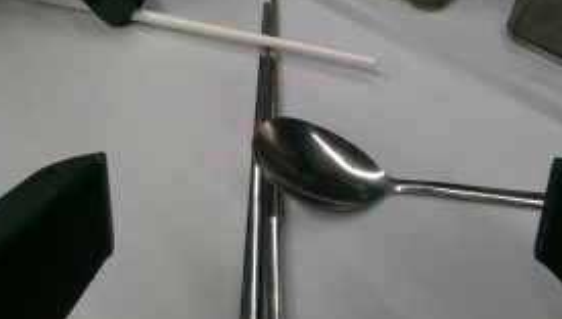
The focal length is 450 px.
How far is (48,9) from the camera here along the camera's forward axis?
26.9cm

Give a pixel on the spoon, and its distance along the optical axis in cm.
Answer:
[319, 166], 15.5 cm

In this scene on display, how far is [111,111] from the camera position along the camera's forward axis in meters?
0.205

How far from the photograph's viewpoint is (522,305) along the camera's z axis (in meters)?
0.133

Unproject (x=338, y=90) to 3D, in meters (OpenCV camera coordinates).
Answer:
(0.025, -0.030, 0.196)

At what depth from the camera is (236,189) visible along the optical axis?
17.0 cm

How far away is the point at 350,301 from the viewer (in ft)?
0.456

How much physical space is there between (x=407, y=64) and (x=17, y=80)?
0.197 metres

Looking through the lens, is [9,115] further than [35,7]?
No

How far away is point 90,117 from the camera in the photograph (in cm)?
20.4

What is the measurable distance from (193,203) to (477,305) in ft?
0.330

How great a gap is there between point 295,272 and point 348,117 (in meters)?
0.071

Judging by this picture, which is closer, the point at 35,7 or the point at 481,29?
the point at 481,29

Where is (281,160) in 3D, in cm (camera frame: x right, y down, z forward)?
(0.0, 0.0, 15.3)

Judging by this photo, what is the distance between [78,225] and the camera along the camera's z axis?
75 mm

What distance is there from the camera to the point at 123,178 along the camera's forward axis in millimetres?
179

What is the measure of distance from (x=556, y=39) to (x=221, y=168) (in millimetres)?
151

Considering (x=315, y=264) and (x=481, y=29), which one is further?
(x=481, y=29)
